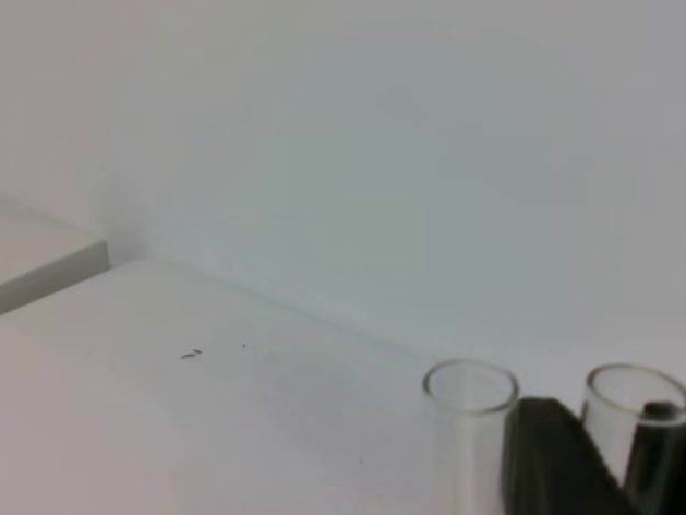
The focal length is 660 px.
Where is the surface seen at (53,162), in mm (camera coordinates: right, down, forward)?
(-214, -70, 493)

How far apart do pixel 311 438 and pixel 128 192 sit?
238 mm

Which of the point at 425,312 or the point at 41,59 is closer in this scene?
the point at 425,312

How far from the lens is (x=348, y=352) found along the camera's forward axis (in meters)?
0.360

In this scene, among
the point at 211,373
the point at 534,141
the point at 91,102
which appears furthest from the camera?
the point at 91,102

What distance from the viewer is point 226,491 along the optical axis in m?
0.275

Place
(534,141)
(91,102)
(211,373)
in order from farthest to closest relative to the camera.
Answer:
(91,102)
(211,373)
(534,141)

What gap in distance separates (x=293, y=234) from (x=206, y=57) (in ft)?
0.351

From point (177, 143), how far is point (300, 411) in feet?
0.614

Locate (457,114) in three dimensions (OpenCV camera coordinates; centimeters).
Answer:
(5.0, -6.3, 29.4)

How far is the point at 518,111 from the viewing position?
0.278 metres

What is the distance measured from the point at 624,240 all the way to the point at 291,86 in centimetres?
17.4

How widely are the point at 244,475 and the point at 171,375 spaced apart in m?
0.080

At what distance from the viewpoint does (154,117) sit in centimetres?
41.0

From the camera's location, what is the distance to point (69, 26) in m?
0.425

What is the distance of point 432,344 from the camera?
0.352 meters

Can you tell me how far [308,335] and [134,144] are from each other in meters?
0.174

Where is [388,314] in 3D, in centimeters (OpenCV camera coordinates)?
(2.5, 3.1, 36.2)

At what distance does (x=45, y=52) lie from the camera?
0.450 m

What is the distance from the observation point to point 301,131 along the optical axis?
1.138 feet

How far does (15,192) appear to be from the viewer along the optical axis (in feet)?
1.778

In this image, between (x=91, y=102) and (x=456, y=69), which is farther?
(x=91, y=102)

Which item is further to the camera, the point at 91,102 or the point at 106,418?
the point at 91,102
